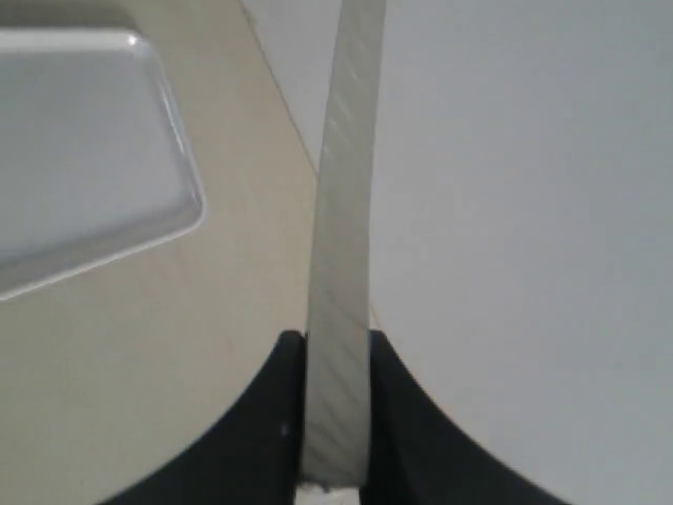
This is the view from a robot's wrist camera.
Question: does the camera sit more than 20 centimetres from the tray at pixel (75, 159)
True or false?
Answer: True

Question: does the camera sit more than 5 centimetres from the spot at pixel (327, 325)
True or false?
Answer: True

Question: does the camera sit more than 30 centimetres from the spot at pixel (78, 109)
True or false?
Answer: True

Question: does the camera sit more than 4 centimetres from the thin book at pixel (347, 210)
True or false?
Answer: True

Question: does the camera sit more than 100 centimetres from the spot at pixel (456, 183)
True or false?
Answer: False

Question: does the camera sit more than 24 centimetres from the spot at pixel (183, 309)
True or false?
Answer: True

